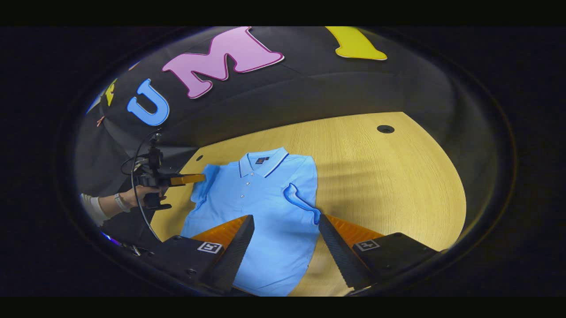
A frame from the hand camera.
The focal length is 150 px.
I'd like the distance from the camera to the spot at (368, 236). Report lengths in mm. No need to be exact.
83 mm.

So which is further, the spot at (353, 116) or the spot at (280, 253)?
The spot at (353, 116).

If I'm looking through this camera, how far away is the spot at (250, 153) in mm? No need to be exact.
502 mm.

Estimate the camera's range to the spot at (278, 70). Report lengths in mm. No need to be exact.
355 mm.

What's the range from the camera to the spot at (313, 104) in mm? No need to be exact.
476 mm.

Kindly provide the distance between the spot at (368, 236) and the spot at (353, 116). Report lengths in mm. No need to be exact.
519 mm.

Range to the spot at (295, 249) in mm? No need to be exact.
226 mm.

